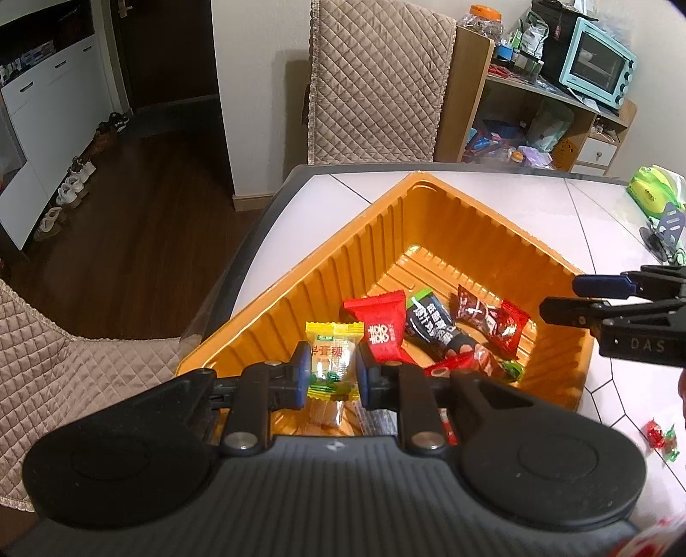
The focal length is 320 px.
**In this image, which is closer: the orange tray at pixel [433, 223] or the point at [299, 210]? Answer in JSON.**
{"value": "orange tray at pixel [433, 223]"}

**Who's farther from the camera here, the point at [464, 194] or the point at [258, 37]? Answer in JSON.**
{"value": "point at [258, 37]"}

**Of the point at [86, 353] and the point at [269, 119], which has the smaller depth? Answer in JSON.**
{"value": "point at [86, 353]"}

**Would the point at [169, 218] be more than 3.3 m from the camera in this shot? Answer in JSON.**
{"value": false}

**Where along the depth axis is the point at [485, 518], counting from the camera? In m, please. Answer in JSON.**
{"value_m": 0.036}

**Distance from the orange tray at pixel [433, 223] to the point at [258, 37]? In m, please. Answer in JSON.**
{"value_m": 0.992}

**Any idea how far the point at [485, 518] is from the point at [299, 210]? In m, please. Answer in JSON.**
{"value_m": 0.335}

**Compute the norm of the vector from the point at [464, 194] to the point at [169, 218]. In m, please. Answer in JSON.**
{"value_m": 1.444}

